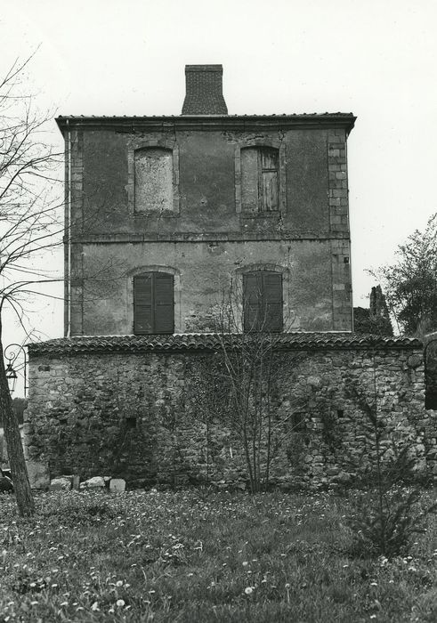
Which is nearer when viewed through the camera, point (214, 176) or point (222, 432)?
point (222, 432)

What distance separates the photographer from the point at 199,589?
19.7 feet

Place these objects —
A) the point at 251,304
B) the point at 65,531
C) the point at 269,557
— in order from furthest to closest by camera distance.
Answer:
the point at 251,304
the point at 65,531
the point at 269,557

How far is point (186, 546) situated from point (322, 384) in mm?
9298

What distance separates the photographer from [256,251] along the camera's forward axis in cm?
2011

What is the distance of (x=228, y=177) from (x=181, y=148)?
63.3 inches

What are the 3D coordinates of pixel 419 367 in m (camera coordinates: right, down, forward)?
(4.72, 1.31, 16.69)

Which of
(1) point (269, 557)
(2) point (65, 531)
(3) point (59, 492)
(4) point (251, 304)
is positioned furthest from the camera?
(4) point (251, 304)

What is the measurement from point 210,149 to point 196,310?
15.4 ft

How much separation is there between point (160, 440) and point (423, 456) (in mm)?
6035

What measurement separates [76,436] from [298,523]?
876cm

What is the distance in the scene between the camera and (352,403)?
54.2 feet

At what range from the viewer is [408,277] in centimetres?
3027

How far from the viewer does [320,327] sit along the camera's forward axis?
1981 centimetres

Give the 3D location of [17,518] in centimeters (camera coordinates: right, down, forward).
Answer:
(-305, 313, 1077)

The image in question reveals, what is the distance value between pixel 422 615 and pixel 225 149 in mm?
16802

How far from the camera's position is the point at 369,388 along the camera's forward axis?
1662 centimetres

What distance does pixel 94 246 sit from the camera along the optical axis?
2016 cm

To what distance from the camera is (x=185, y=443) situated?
652 inches

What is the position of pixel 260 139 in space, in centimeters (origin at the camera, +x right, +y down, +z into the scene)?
(121, -497, 2050)

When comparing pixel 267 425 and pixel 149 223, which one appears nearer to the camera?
pixel 267 425

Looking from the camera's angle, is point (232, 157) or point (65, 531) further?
point (232, 157)

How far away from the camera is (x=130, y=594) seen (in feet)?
19.2
